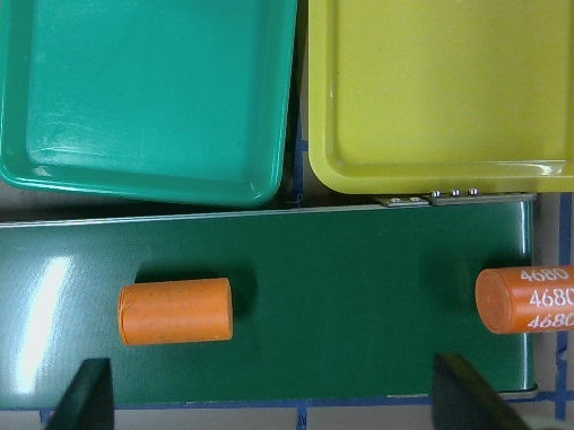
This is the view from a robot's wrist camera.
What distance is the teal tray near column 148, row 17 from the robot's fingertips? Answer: That's about 14.7in.
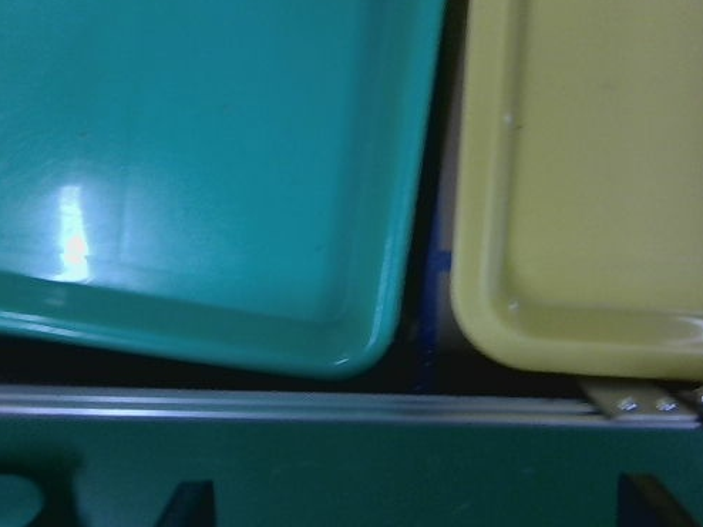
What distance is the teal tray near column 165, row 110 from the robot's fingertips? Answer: That's about 8.0in.
